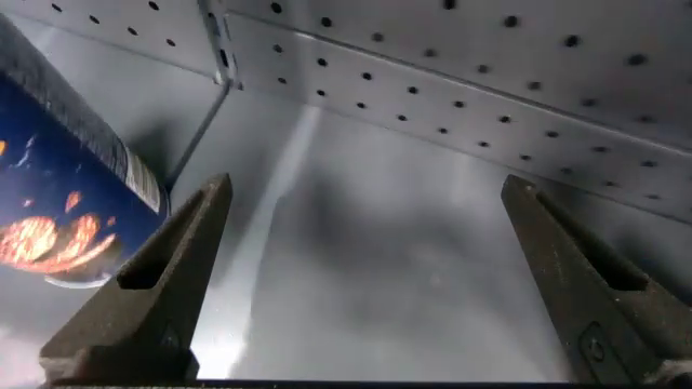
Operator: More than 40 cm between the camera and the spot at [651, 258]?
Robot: No.
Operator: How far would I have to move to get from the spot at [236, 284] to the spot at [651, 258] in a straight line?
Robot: 22.7 cm.
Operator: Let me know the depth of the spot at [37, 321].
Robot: 17.3 cm.
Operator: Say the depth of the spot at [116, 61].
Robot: 22.6 cm.
